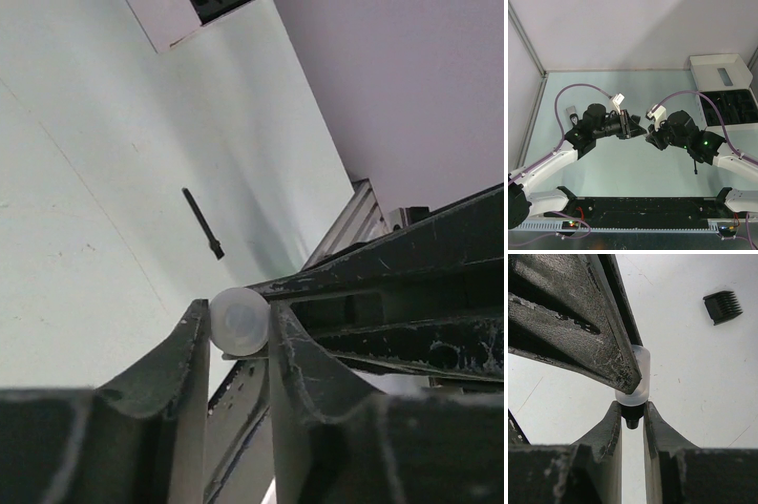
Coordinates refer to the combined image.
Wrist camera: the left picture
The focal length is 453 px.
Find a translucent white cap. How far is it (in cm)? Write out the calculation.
Position in the image: (239, 320)
Opposite edges: (239, 287), (241, 358)
Size in the image = sqrt((241 - 239)^2 + (358 - 287)^2) = 71 px
True size: about 2.1 cm
Distance = focal length * true size / size in the image = 453 * 2.1 / 71 = 13.4 cm
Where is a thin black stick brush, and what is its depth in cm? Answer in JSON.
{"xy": [203, 223], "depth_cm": 45.5}
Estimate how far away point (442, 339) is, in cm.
14.0
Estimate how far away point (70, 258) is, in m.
0.342
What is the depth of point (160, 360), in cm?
9.1
